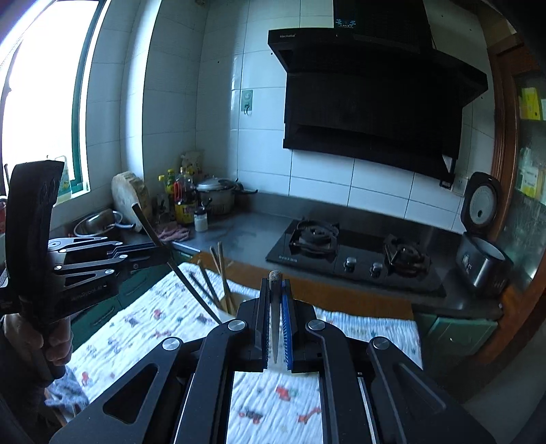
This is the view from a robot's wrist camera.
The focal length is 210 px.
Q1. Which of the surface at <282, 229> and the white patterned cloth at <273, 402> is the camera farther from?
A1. the surface at <282, 229>

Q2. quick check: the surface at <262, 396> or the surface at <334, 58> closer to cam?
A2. the surface at <262, 396>

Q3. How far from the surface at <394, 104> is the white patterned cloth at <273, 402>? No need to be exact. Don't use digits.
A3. one hundred eleven centimetres

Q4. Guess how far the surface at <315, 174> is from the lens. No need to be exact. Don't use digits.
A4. one hundred six centimetres

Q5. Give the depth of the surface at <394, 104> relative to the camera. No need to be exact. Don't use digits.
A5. sixty-nine centimetres

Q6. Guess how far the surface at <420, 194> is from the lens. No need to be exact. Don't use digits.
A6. eighty-eight centimetres

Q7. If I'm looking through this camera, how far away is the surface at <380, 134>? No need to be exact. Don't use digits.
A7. seventy-eight centimetres

